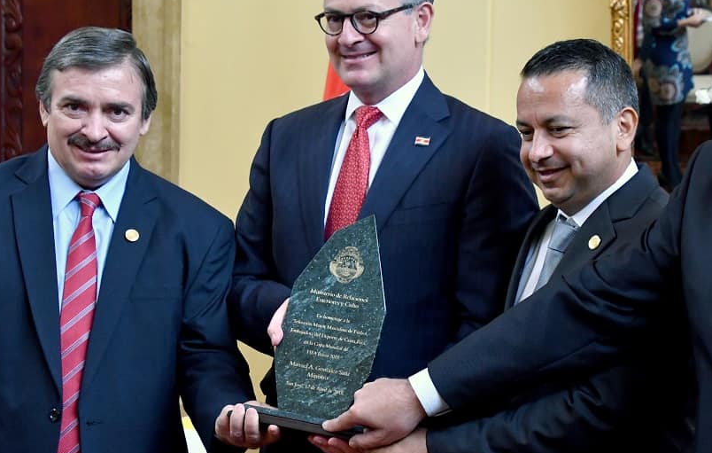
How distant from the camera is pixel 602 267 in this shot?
7.19 feet

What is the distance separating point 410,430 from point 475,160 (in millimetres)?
693

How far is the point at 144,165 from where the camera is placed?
5.05 metres

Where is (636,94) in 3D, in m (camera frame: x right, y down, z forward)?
(0.63, -0.29, 2.47)

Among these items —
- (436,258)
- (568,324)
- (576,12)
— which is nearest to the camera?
(568,324)

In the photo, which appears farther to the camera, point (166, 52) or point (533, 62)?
point (166, 52)

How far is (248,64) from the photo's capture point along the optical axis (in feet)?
16.5

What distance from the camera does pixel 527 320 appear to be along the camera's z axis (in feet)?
7.36

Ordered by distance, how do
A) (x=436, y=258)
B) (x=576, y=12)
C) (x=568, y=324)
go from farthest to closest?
(x=576, y=12), (x=436, y=258), (x=568, y=324)

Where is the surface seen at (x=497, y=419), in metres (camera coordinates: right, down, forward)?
(0.29, 0.40, 2.29)

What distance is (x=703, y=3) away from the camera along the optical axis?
4.21 m

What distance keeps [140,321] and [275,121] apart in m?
0.71

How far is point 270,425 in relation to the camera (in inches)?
95.0

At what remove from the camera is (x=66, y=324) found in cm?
246

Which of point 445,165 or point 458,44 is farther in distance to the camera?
point 458,44

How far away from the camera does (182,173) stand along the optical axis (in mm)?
5148

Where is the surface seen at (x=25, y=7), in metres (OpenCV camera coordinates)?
(-1.58, -1.04, 5.45)

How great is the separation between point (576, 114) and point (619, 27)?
2.09 m

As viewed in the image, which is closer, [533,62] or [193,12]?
[533,62]

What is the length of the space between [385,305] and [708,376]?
780 mm

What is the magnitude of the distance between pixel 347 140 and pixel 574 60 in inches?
24.8

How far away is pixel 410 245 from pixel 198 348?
54cm

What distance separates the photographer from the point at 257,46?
5.03 m
